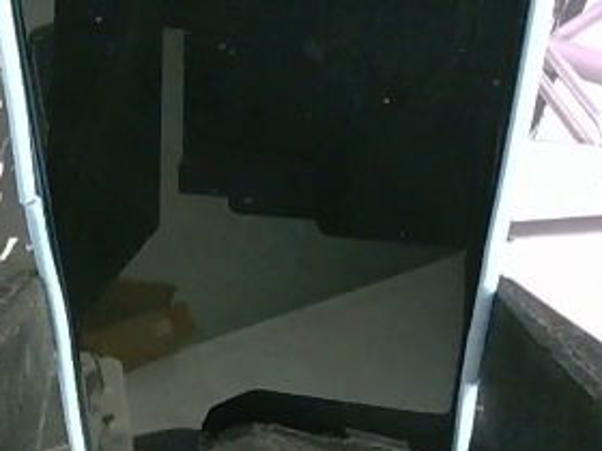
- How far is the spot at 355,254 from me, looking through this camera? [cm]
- 13.6cm.
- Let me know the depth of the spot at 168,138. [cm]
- 12.6cm.
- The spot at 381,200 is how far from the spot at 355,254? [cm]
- 1.1cm.
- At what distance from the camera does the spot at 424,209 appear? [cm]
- 13.1cm.
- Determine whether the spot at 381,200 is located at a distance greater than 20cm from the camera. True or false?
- False.
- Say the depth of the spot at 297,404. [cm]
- 15.4cm.
